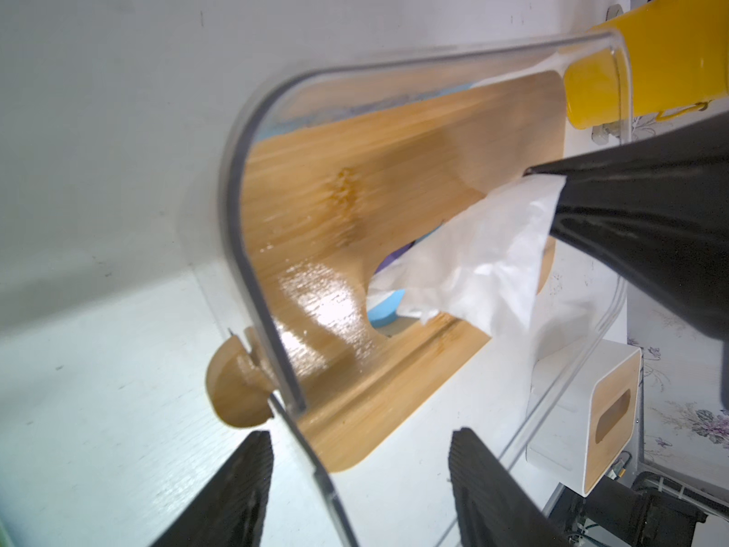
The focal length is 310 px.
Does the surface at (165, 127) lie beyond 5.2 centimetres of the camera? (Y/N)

Y

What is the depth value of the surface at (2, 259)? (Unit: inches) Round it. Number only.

4

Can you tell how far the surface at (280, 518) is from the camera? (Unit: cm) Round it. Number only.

18

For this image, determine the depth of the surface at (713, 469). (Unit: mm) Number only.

631

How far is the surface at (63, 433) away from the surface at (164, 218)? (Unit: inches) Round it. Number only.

3

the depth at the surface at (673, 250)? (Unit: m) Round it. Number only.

0.09

